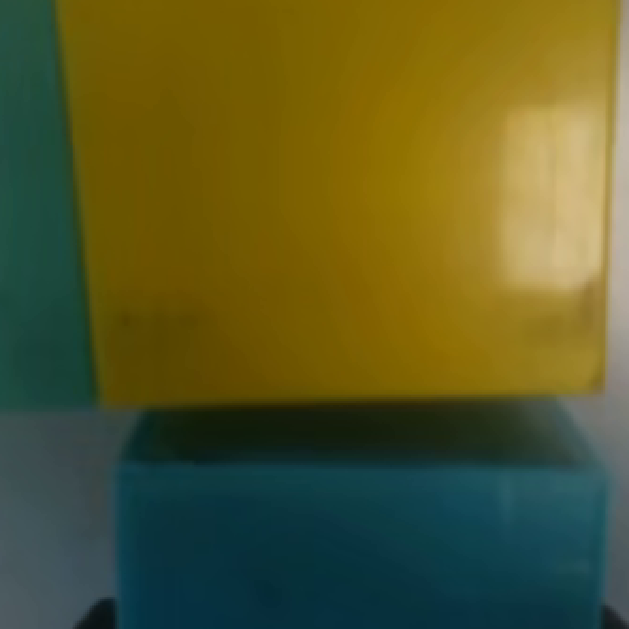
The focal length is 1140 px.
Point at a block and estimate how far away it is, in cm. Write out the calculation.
Position in the image: (362, 586)
Edges: (119, 605), (599, 605)
Span in pixels = 599 - 119 = 480 px
Actual span ≈ 3.9 cm
Distance = focal length × actual span / span in pixels = 1140 × 3.9 / 480 = 9.3 cm
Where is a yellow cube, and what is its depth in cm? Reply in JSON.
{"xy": [341, 106], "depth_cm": 7.9}
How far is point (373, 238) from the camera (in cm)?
8.1
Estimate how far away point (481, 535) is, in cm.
9.1
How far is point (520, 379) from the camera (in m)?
0.082
